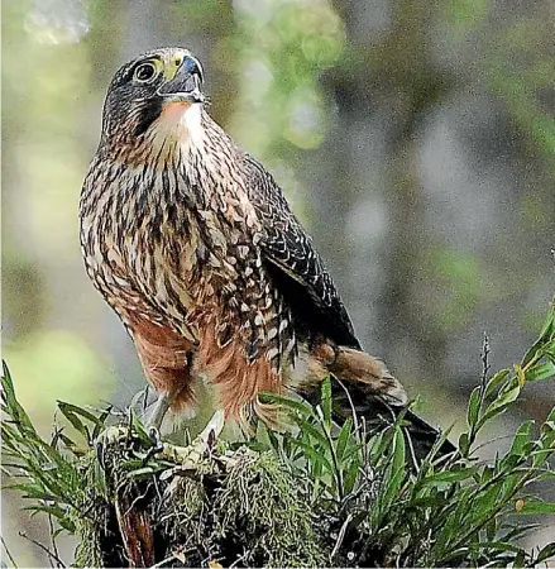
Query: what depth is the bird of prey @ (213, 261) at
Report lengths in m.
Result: 0.868 m
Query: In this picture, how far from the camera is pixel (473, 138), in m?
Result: 0.911 m
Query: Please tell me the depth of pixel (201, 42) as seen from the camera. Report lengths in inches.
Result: 36.1 in
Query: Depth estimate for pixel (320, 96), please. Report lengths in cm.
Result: 91.8 cm
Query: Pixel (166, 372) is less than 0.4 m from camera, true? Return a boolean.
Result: False
